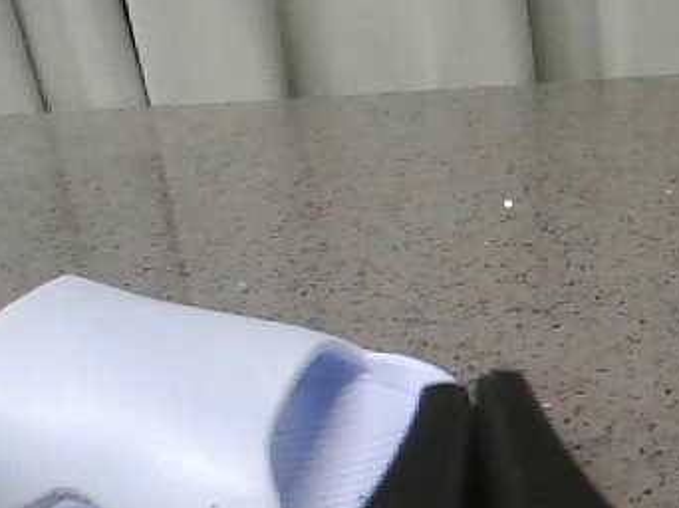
The lateral move that lines the hand up with the slipper seen at (x=122, y=473) is 0.076 metres left.
Ignoring sideways offset, the slipper seen at (x=122, y=473) is ahead of the fingertips along the approach axis by 0.078 metres.
